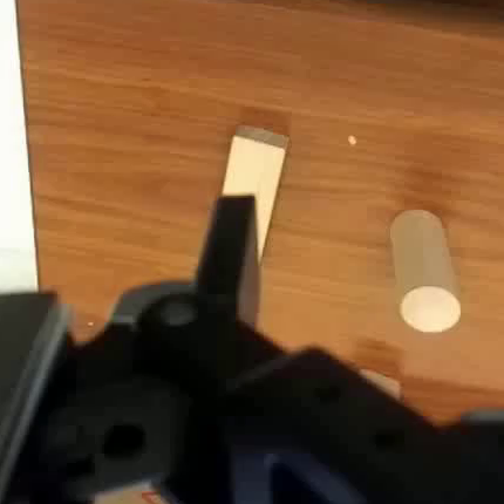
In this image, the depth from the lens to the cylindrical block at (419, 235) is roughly 47.8 centimetres.
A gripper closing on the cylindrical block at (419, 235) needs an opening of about 3.1 centimetres.
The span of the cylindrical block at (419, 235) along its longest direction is 7.1 centimetres.
